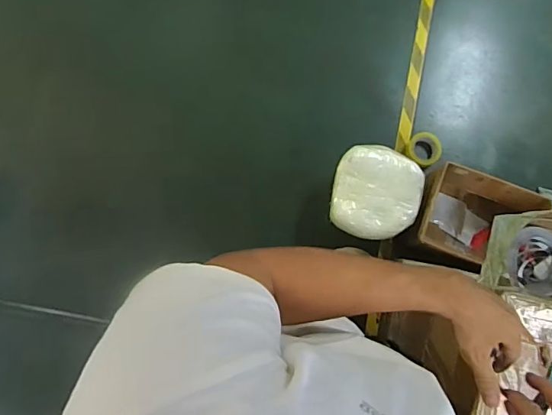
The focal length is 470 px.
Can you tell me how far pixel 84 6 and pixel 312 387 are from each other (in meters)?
2.07

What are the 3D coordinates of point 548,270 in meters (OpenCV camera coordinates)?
(0.498, 0.114, 0.804)

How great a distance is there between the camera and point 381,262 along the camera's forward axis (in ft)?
1.61

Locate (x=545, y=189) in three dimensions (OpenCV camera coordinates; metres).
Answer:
(0.916, -0.059, 1.496)

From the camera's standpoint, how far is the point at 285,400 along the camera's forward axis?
24.4 cm

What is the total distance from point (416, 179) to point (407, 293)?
35.64 inches

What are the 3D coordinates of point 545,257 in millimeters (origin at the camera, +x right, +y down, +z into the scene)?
(495, 91, 809)

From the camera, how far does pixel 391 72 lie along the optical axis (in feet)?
5.22

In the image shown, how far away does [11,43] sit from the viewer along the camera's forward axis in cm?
200.9

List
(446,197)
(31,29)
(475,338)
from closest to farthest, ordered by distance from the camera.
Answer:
(475,338), (446,197), (31,29)

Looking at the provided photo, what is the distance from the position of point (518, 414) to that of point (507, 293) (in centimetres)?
19.6

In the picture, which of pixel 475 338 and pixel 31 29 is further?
pixel 31 29

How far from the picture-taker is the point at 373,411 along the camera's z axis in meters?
0.29

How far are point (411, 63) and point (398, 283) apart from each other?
49.95 inches

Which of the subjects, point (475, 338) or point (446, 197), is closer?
point (475, 338)

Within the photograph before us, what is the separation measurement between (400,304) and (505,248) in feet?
1.13

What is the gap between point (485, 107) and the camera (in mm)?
1529

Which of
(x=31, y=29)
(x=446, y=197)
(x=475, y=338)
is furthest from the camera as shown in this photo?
(x=31, y=29)

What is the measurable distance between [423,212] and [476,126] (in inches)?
16.53

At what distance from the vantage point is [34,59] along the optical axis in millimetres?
2023

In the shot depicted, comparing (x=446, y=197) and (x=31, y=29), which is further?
(x=31, y=29)

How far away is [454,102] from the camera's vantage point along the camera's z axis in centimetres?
158.0

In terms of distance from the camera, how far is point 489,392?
0.53m
